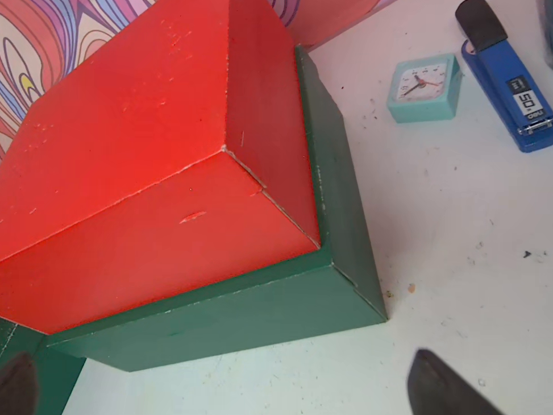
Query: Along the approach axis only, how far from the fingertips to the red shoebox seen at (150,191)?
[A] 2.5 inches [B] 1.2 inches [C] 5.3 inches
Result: [C]
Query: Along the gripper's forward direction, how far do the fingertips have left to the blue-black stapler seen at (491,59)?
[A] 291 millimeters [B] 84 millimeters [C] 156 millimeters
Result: [A]
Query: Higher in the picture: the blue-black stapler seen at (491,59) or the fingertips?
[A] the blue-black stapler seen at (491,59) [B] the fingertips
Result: [A]
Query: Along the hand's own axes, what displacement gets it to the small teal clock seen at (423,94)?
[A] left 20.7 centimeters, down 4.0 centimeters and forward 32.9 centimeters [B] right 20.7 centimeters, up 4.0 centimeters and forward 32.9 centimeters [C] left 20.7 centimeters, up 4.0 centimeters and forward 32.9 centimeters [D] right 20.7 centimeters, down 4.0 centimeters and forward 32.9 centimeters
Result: [D]
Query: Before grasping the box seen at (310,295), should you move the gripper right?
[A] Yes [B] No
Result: [A]
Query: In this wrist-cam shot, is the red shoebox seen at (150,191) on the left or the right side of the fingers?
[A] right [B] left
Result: [B]
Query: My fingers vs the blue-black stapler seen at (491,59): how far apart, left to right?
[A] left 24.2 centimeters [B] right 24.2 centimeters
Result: [B]
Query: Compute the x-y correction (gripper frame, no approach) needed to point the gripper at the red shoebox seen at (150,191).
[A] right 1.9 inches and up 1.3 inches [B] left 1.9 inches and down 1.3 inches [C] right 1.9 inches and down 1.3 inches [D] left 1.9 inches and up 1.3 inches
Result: [B]
